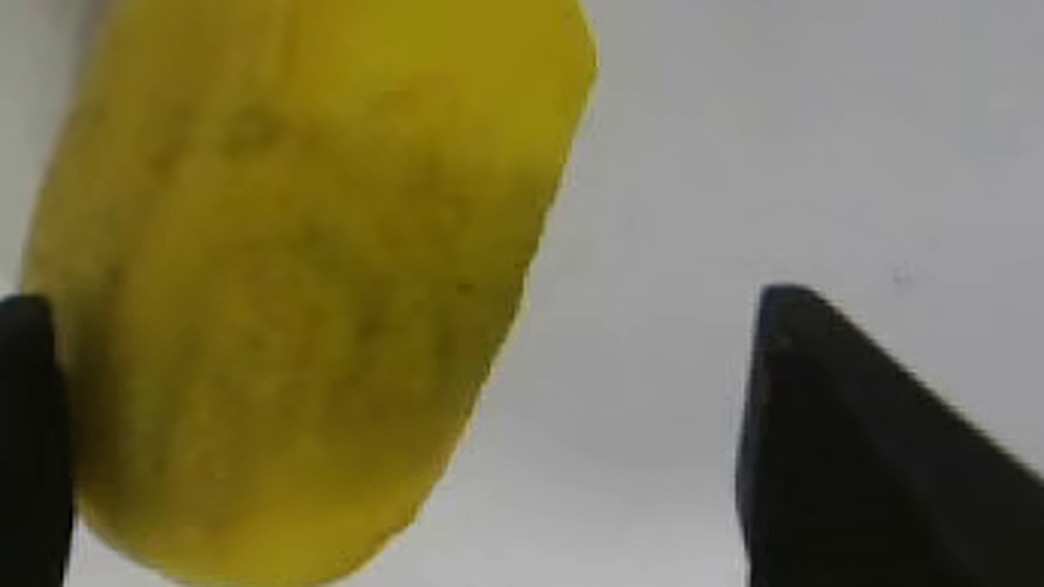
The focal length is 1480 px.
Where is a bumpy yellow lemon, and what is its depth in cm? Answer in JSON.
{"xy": [304, 177], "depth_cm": 11.6}
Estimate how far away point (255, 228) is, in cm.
11.6
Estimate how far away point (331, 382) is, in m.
0.118
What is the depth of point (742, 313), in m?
0.171
